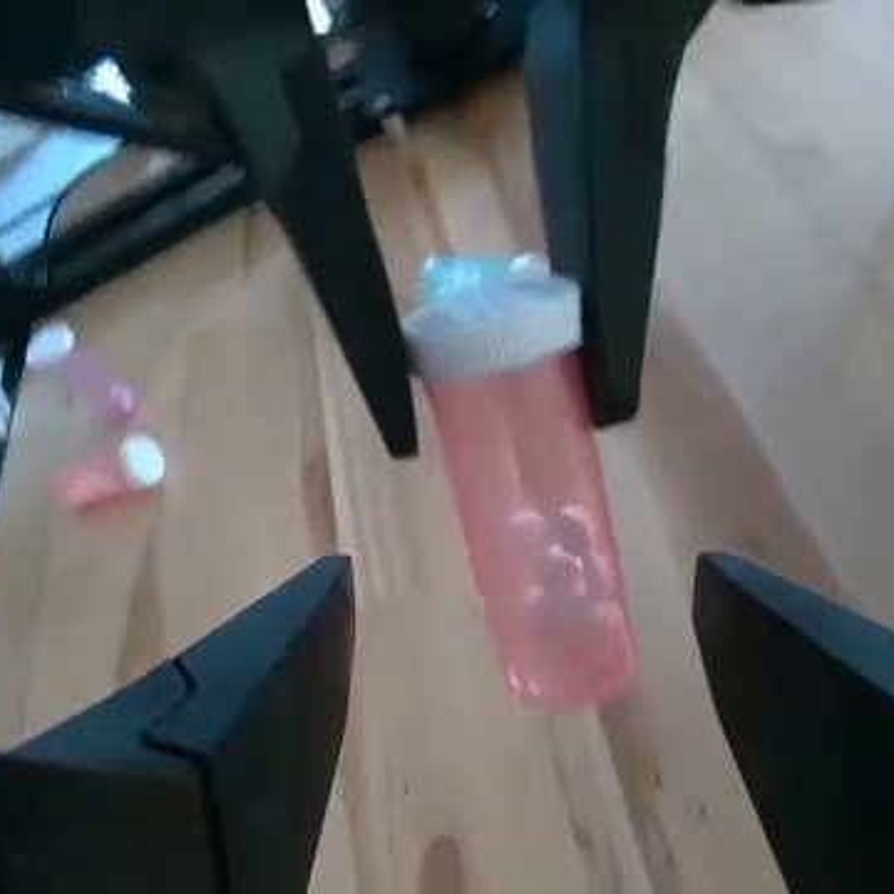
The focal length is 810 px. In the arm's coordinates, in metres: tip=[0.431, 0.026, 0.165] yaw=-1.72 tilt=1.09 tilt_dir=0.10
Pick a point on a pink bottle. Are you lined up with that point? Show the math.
Pink bottle: at (525, 507)
Going straight down, the gripper lands at: (563, 618)
Error right in the image: about -0.001 m
Error up in the image: about 0.013 m
Image right, in the arm's axes = (cos(yaw), sin(yaw)) = (cos(-1.72), sin(-1.72)) = (-0.149, -0.989)
Image up, in the arm's axes = (-sin(yaw), cos(yaw)) = (0.989, -0.149)
Move = error right * image right + error up * image up = -0.001 * (-0.149, -0.989) + 0.013 * (0.989, -0.149) = (0.013, -0.001) m
New position = tip + move = (0.431, 0.026) + (0.013, -0.001) = (0.444, 0.025) m
Distance to move = sqrt(0.013^2 + (-0.001)^2) = 0.013 m
Lined up (within 0.02 m)? 0.013 < 0.02, so yes
